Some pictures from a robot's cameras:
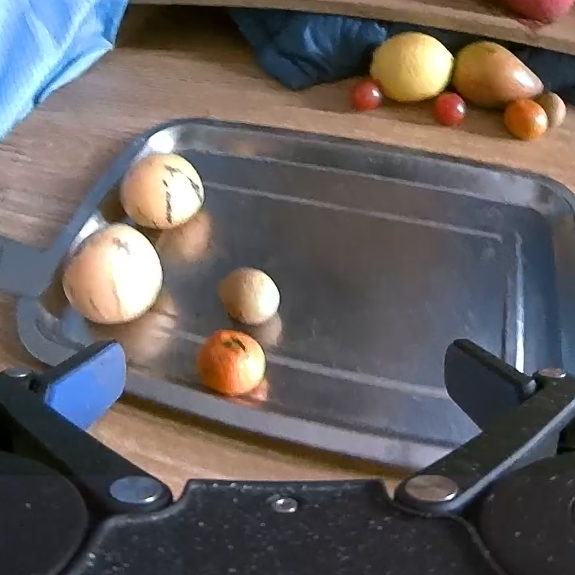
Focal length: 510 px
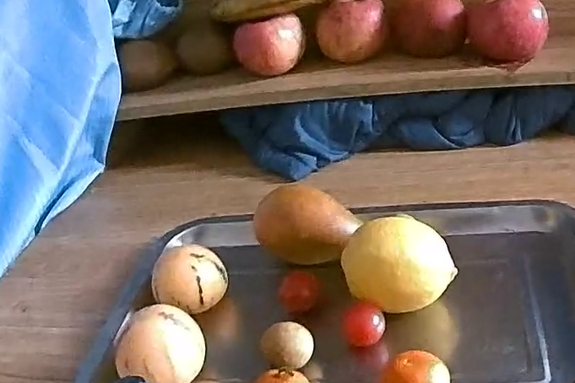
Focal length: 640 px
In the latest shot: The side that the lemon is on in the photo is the right.
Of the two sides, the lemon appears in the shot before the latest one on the right.
